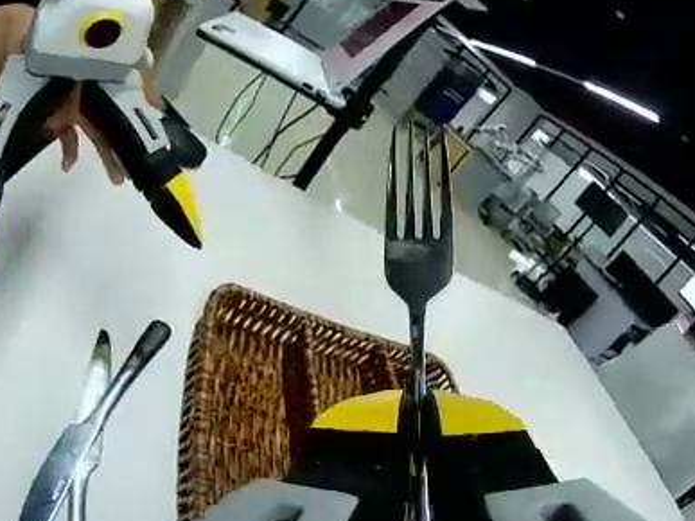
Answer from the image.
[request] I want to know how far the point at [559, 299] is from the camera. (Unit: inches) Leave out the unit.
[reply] 145.8
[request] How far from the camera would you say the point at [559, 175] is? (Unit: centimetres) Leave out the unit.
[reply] 450.2
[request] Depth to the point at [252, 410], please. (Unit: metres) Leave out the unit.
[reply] 0.270
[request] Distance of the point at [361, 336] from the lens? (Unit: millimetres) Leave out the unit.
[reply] 346
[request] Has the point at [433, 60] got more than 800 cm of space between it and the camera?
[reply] No
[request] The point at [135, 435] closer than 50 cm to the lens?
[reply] Yes
